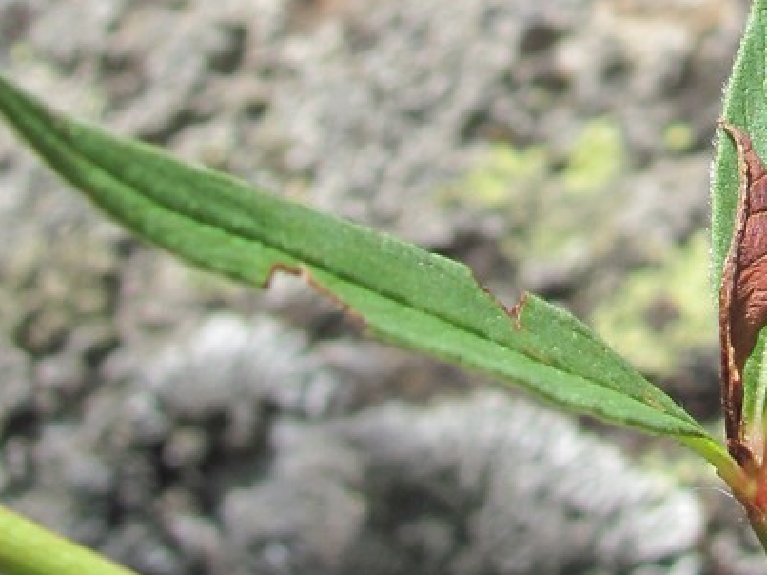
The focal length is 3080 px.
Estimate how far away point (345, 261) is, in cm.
15.3
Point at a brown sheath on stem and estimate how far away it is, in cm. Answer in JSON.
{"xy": [747, 288], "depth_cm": 16.3}
